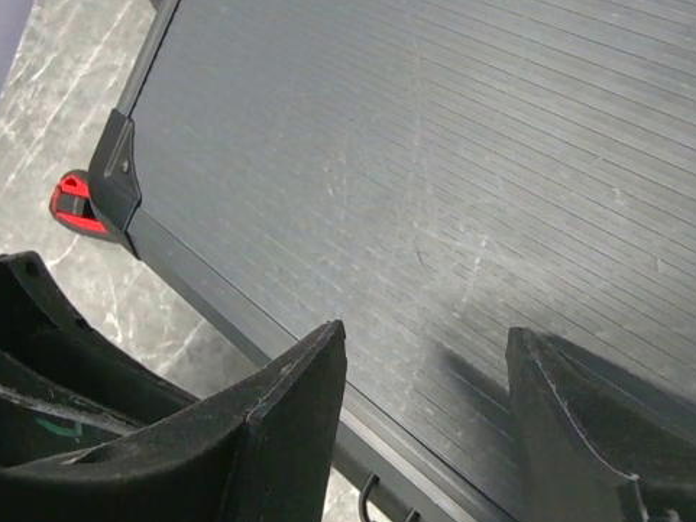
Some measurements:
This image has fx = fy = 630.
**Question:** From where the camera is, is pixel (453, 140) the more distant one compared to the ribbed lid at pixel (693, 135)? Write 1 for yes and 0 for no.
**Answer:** 1

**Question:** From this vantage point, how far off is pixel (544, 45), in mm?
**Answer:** Roughly 151 mm.

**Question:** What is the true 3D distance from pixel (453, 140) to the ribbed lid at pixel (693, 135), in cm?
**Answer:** Roughly 6 cm.

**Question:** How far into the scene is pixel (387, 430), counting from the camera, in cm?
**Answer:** Roughly 17 cm.

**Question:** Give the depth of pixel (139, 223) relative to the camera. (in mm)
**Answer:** Roughly 247 mm.

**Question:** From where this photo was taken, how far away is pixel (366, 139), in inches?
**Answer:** Roughly 7 in.

